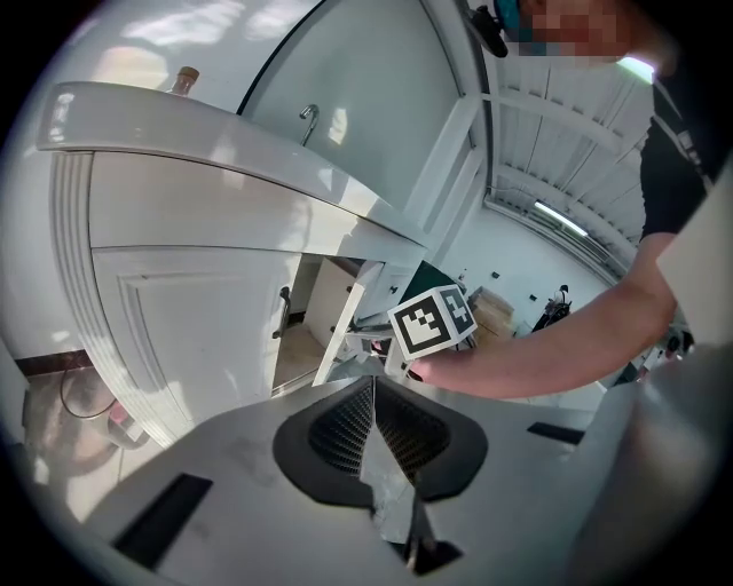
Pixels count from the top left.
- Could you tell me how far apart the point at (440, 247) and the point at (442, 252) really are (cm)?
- 10.1 cm
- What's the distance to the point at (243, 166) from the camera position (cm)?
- 12.3 cm
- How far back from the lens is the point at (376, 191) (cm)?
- 117.0 cm
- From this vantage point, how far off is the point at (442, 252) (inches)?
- 123.4 in
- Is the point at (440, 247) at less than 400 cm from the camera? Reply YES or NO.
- YES
